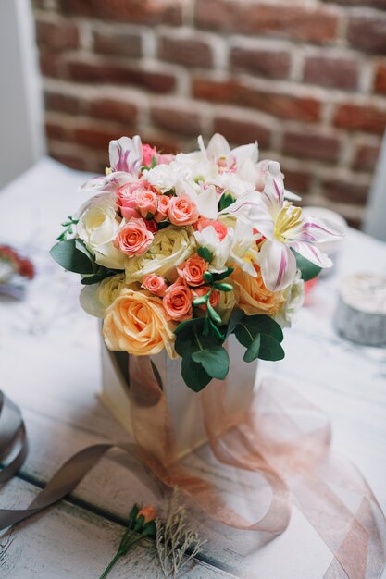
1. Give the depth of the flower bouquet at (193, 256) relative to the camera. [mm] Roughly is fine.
776
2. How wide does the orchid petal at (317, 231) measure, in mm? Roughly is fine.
22
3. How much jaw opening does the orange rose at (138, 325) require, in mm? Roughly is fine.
70
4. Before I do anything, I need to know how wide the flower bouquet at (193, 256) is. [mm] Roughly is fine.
209
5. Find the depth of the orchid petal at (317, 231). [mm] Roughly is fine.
796
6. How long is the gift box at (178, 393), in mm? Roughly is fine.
150
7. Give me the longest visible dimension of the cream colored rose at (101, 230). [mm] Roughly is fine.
66
